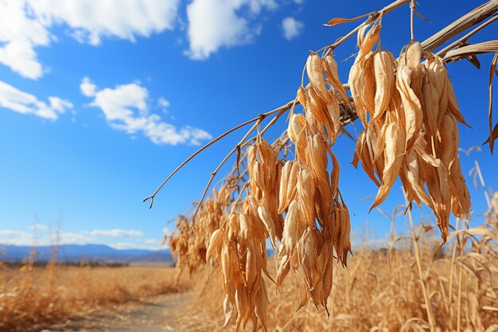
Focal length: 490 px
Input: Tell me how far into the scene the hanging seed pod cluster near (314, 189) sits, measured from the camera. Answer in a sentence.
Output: The distance between the lens and the hanging seed pod cluster near (314, 189) is 0.302 m.
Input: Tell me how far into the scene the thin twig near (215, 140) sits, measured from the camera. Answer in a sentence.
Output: The distance between the lens and the thin twig near (215, 140) is 0.397 m.
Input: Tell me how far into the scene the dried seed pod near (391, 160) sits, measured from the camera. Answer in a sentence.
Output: The distance between the lens and the dried seed pod near (391, 160) is 0.249 m.
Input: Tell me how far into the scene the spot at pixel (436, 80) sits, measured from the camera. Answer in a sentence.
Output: The distance between the lens and the spot at pixel (436, 80) is 0.260 m.
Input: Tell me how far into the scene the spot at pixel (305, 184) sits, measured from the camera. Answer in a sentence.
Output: The distance between the lens and the spot at pixel (305, 184) is 0.297 m.
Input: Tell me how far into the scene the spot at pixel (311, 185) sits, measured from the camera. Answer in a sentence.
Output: The distance between the lens and the spot at pixel (311, 185) is 0.298 m.
